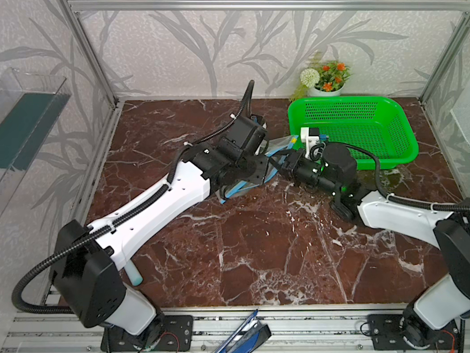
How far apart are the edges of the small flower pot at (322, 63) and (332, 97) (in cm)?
11.8
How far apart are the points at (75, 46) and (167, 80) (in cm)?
31.2
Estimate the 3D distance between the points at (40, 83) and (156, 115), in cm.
38.4
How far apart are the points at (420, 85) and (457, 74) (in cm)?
14.5
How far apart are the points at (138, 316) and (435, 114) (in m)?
1.16
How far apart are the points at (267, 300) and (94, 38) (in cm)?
93.5
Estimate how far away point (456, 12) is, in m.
1.01
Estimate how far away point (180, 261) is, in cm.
85.8
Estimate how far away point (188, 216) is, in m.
0.94
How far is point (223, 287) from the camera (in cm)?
81.8
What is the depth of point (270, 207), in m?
0.96
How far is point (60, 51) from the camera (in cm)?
96.5
